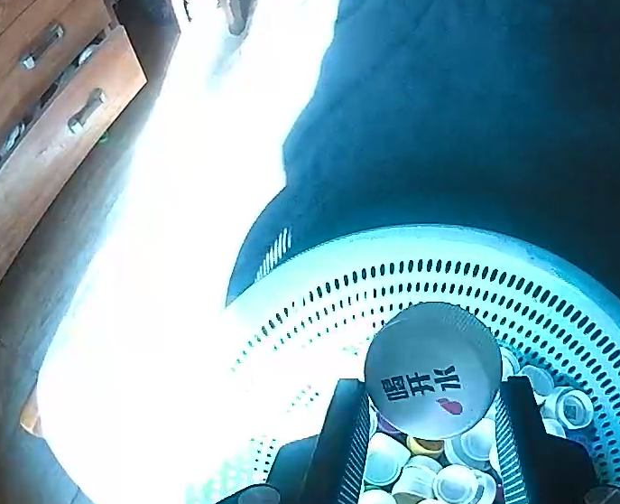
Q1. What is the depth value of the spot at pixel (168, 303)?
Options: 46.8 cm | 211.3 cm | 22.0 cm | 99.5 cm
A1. 46.8 cm

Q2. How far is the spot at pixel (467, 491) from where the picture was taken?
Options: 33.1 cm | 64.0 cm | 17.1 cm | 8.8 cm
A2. 33.1 cm

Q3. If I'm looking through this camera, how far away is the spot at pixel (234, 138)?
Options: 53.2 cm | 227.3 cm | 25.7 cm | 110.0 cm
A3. 53.2 cm

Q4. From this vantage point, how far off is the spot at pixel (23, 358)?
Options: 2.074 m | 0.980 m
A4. 0.980 m

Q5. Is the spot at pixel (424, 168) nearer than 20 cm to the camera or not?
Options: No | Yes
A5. No

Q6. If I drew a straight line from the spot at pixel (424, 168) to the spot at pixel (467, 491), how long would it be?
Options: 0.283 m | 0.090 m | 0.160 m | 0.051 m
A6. 0.283 m

